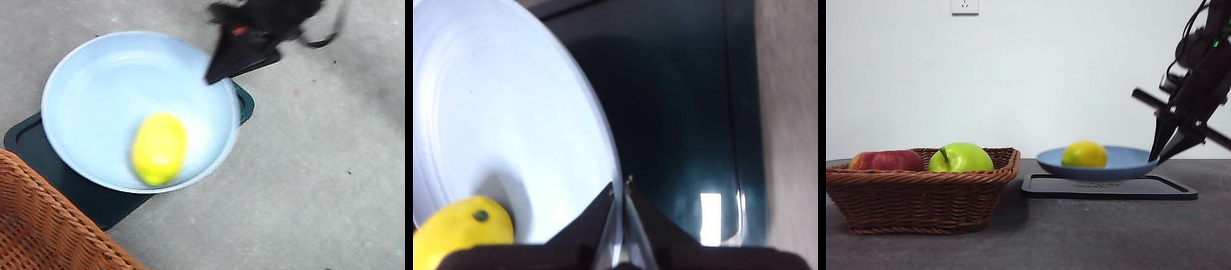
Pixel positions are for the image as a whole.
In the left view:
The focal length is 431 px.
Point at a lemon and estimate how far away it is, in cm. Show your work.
Position in the image: (159, 147)
Endpoints: (134, 141), (185, 157)
Size in the image = sqrt((185 - 134)^2 + (157 - 141)^2) = 53 px
True size: about 5.7 cm
Depth = focal length * true size / size in the image = 431 * 5.7 / 53 = 46.4 cm
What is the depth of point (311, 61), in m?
0.61
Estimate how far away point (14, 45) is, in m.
0.55
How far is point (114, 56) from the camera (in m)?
0.53
